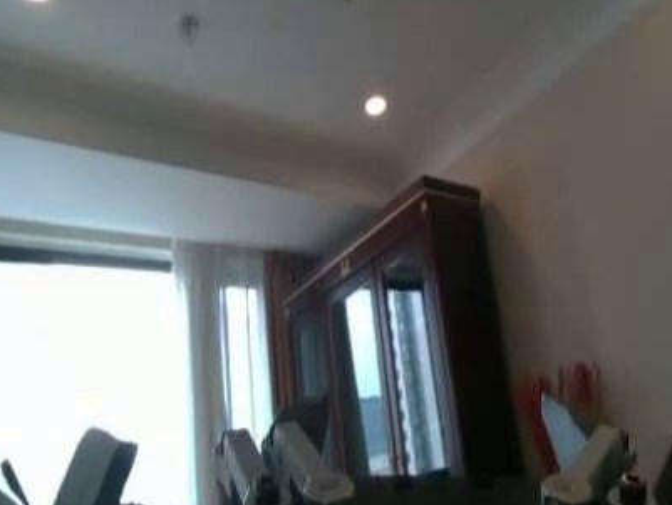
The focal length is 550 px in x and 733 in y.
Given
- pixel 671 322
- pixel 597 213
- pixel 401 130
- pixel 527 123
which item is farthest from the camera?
pixel 401 130

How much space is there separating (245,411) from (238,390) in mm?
136

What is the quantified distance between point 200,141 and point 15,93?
33.44 inches

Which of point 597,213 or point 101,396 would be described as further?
point 101,396

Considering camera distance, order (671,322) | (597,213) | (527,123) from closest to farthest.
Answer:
(671,322) → (597,213) → (527,123)

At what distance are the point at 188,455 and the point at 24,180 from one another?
64.19 inches

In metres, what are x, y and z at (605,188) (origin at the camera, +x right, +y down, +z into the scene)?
(1.243, -0.220, 2.385)

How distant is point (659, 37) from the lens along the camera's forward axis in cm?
220.6

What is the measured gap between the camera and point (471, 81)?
3025 mm

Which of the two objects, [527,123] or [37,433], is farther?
[37,433]

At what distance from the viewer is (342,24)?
2.576m

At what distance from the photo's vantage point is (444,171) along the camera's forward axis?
10.955 ft

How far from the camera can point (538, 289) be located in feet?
8.760

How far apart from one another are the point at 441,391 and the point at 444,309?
30.0 cm

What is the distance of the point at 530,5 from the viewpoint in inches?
100.44

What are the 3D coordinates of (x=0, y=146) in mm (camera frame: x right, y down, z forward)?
(-1547, -371, 2714)

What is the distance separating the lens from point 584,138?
2498mm

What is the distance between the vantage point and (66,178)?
9.927 feet

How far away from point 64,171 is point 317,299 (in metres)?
1.544

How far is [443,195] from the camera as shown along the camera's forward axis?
286.5 cm

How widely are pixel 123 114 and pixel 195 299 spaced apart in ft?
4.181

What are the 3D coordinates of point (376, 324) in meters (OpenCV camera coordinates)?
(0.229, 0.302, 3.078)
